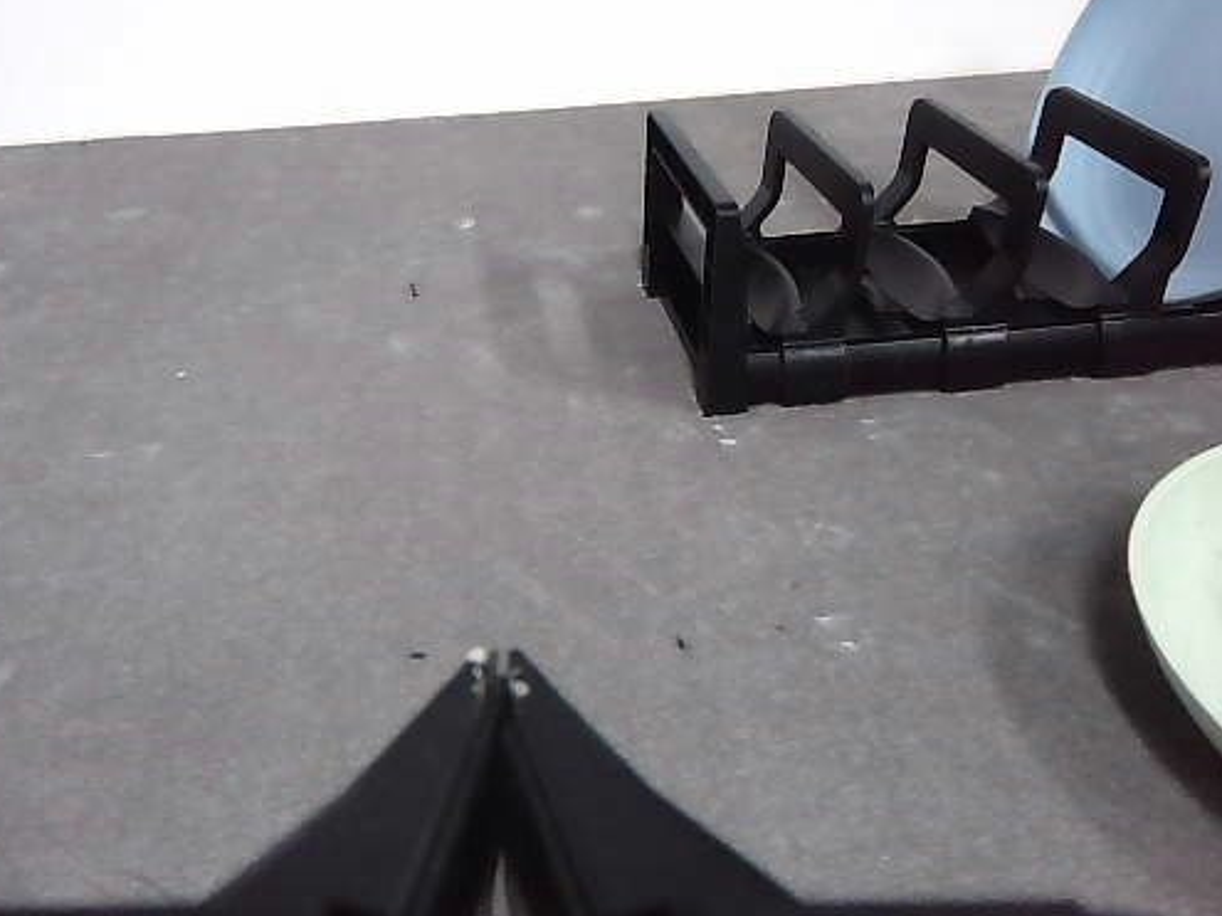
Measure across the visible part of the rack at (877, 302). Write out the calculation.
Real size ≈ 20.6 cm
Opposite edges: (642, 266), (1191, 233)
Size in the image = sqrt((1191 - 642)^2 + (266 - 233)^2) = 550 px
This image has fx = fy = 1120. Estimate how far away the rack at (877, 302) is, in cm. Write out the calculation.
Distance from the camera = focal length * real size / size in the image = 1120 * 20.6 / 550 = 41.9 cm
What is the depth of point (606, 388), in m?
0.427
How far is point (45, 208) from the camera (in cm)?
62.5
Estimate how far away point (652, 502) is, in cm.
36.3
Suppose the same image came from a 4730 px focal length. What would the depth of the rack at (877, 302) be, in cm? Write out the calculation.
Distance from the camera = focal length * real size / size in the image = 4730 * 20.6 / 550 = 177.2 cm
